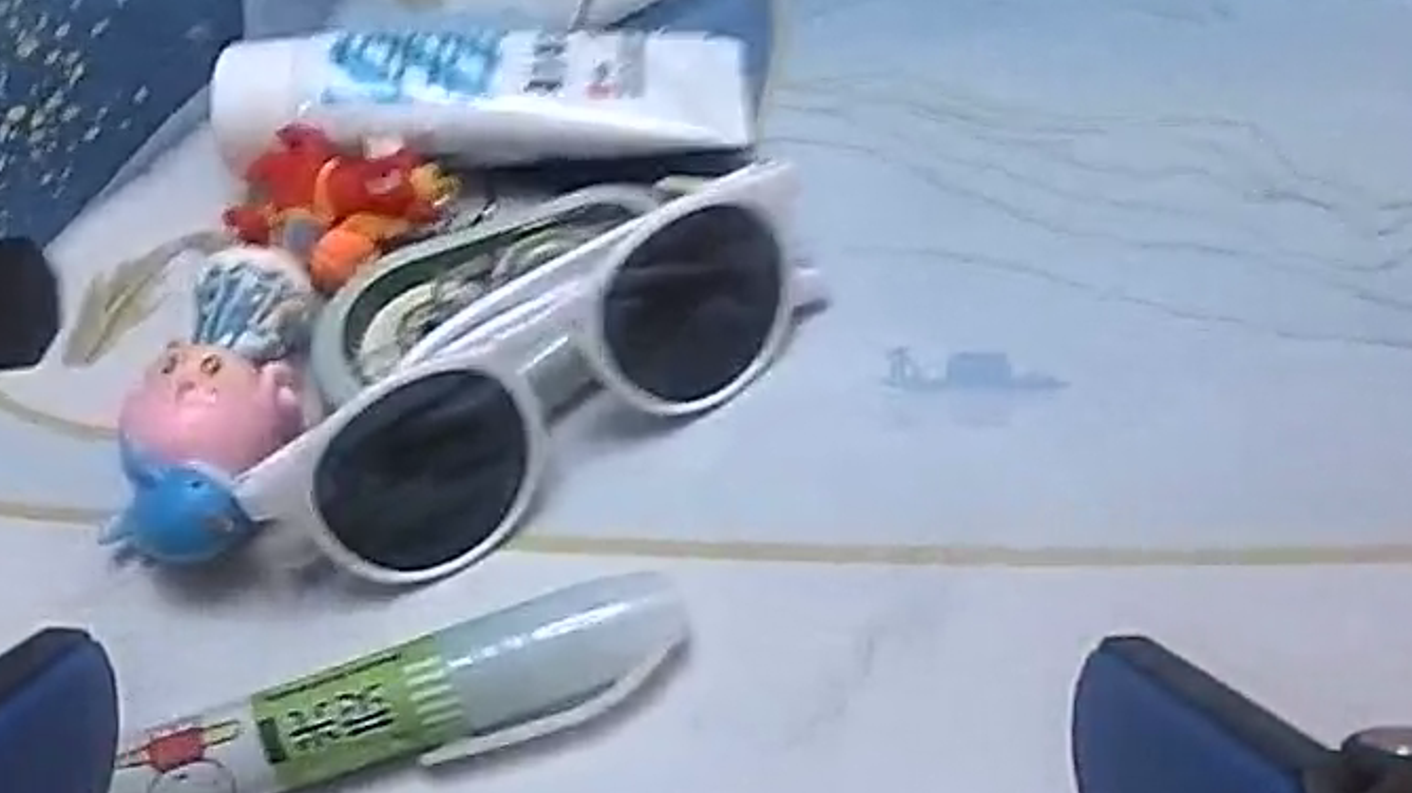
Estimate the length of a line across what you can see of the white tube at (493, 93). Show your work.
Real size ≈ 12.7 cm
Endpoints: (209, 91), (756, 96)
Apparent size = √((756 - 209)² + (96 - 91)²) = 547 px
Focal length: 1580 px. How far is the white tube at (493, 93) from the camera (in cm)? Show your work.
Depth = focal length · real size / apparent size = 1580 · 12.7 / 547 = 36.7 cm
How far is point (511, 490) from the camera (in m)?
0.30
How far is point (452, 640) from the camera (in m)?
0.27
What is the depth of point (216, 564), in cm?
31.3
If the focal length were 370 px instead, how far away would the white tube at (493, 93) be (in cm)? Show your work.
Depth = focal length · real size / apparent size = 370 · 12.7 / 547 = 8.6 cm
